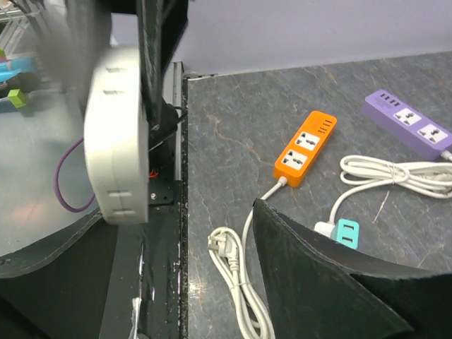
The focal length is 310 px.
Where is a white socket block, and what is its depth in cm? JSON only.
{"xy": [116, 141], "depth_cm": 9.3}
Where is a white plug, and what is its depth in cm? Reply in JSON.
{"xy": [218, 244], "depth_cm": 45.1}
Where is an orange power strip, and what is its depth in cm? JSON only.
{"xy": [305, 148], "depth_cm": 52.9}
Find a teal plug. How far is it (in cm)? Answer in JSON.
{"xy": [346, 232], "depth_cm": 38.9}
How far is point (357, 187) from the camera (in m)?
0.495
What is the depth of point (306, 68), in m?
0.700
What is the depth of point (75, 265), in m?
0.092
